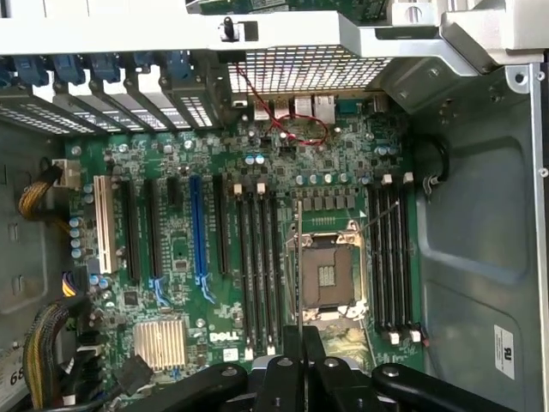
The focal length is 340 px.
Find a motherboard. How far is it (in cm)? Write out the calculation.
Position in the image: (184, 218)
Opposite edges: (72, 254), (415, 232)
Apparent size = √((415 − 72)² + (254 − 232)²) = 344 px
Physical size ≈ 31.6 cm
Distance = focal length × physical size ÷ apparent size = 340 × 31.6 ÷ 344 = 31.2 cm
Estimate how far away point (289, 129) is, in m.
0.316
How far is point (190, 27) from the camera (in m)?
0.160
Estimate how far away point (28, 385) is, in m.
0.228
